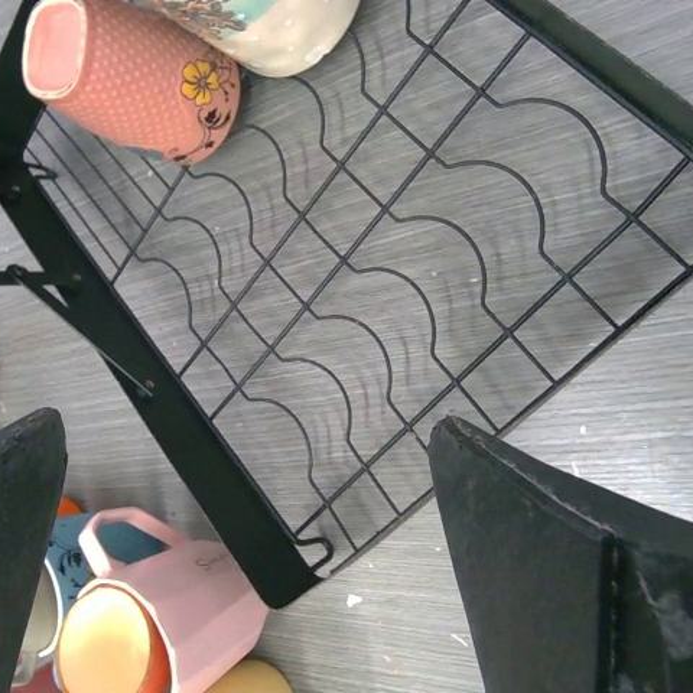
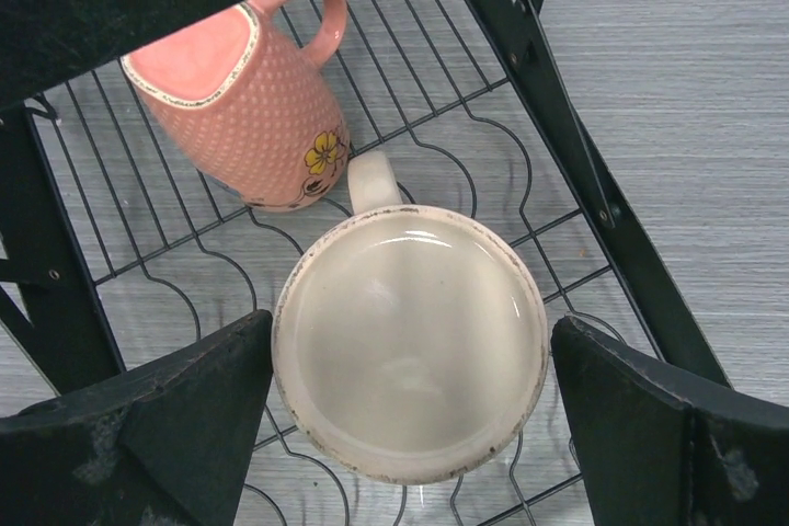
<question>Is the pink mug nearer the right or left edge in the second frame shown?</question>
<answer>left</answer>
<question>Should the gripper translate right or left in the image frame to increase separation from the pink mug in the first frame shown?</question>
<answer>right</answer>
